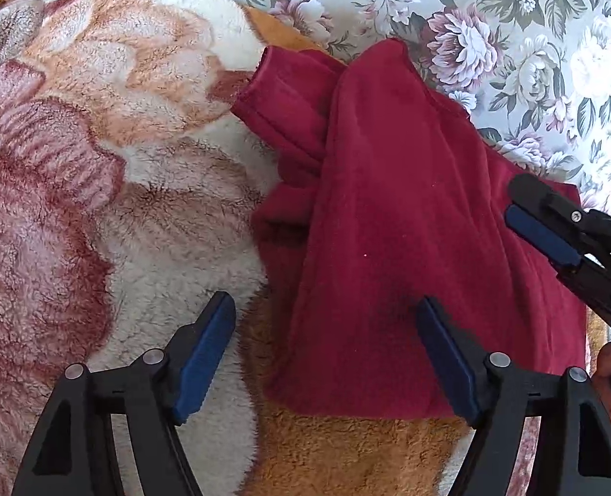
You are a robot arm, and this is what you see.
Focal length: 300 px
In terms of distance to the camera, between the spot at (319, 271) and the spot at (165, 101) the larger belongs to the spot at (165, 101).
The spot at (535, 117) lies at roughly 230 mm from the camera.
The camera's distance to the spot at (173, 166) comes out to 128 mm.
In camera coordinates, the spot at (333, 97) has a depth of 144 mm.
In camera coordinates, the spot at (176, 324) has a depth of 109 mm.
